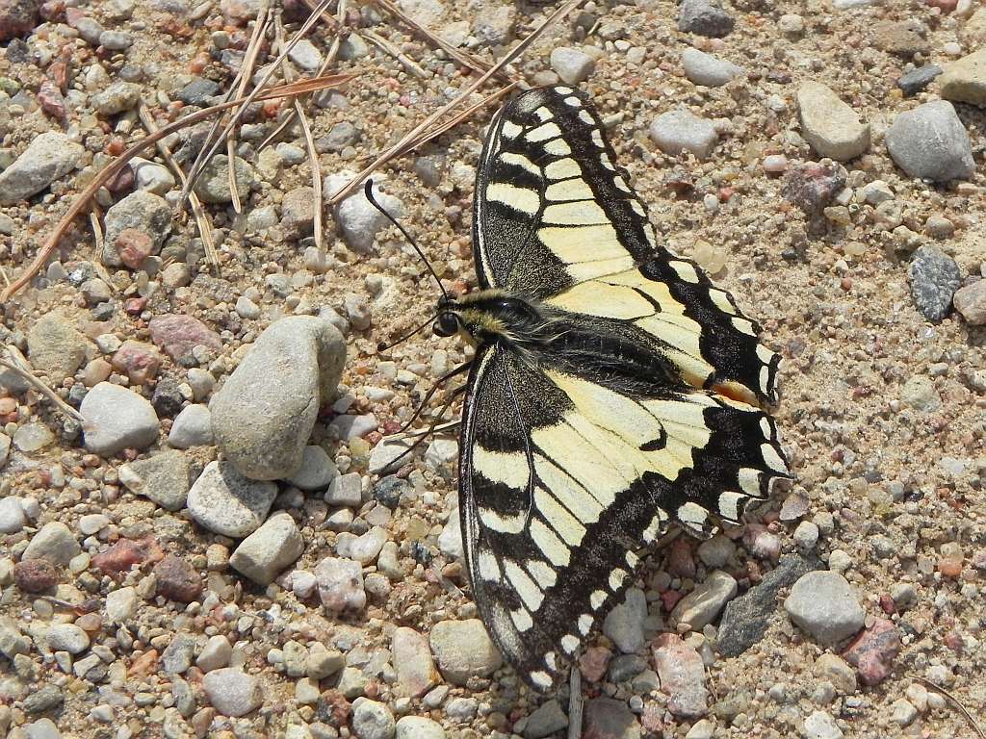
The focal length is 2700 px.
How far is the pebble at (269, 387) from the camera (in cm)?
28.6
